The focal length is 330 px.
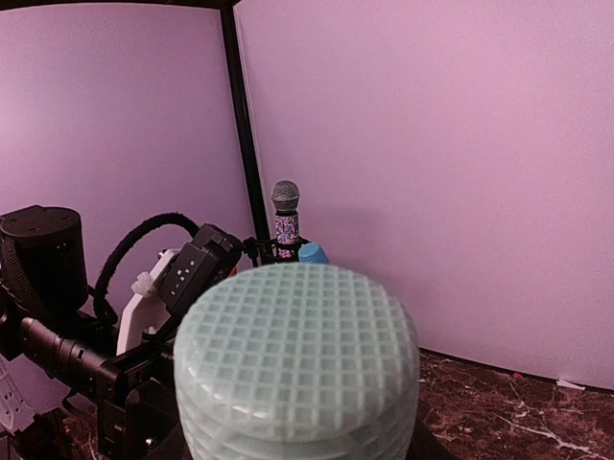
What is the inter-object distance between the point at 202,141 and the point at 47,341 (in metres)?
0.74

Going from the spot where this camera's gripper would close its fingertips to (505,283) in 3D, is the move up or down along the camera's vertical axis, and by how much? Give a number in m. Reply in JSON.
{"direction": "down", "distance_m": 0.047}

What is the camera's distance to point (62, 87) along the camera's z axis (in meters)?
0.56

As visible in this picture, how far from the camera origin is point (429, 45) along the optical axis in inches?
19.80

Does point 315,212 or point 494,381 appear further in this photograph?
point 315,212

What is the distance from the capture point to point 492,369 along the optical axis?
55.5cm

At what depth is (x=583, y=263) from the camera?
41.2 cm

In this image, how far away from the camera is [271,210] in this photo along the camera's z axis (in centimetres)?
96.8

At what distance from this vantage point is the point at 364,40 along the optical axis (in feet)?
1.94

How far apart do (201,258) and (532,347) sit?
65.4 cm

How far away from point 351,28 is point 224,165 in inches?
19.66

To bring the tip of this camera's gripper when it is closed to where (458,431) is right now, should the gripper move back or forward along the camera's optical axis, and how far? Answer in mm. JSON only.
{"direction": "back", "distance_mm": 27}

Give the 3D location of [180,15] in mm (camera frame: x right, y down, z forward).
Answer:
(-324, -595, 736)

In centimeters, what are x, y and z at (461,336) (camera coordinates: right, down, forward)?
(35.2, 22.8, 62.3)

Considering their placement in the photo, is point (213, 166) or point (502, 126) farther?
point (213, 166)

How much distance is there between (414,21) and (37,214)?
0.64m

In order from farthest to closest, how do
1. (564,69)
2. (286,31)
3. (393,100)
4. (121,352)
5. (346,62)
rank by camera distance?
(286,31) → (346,62) → (393,100) → (564,69) → (121,352)

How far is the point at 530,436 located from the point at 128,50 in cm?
115.4

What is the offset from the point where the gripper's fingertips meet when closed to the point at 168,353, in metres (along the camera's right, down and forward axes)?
(-0.079, 0.022, 0.086)

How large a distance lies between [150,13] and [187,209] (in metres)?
0.55

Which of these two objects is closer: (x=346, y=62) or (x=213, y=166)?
(x=346, y=62)

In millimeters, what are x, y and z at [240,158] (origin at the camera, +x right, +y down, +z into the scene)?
(-168, -210, 930)

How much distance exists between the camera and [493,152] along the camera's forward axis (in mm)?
488

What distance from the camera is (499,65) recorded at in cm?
43.0

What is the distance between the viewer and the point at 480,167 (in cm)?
51.3

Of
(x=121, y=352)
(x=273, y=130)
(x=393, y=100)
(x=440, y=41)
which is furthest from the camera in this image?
(x=273, y=130)

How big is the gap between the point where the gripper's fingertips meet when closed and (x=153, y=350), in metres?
0.12
